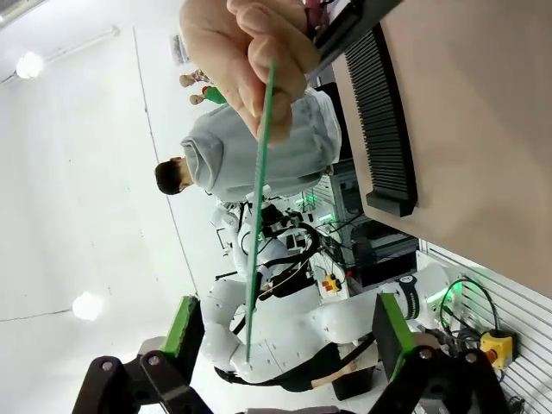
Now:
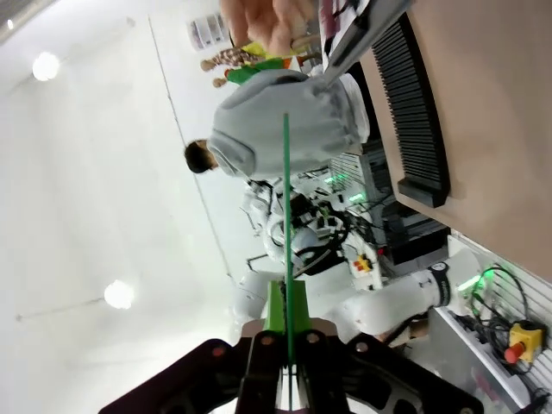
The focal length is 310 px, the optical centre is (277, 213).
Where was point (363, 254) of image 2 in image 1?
[332, 274]
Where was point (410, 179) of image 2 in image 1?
[378, 192]
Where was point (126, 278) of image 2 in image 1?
[93, 290]
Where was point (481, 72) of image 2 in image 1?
[449, 84]
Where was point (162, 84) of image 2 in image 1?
[140, 97]
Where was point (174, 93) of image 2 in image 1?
[152, 107]
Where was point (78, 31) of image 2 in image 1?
[63, 36]
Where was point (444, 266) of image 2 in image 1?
[412, 278]
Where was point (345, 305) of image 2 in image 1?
[313, 316]
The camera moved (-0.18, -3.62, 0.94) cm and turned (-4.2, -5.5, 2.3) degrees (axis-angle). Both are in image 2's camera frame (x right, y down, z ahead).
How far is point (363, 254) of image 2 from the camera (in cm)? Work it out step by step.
Match in image 1: (332, 274)
Lens distortion: small
Without the rotation = (332, 274) rotated by (4.2, 5.5, -2.3) degrees = (365, 249)
Shift in y = 249 - 254 = -5 px, too small to triangulate
Depth by eye ≈ 211.3 cm
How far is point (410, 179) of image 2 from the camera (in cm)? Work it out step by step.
Match in image 1: (378, 192)
Lens distortion: too large to triangulate
Depth by eye ≈ 70.7 cm
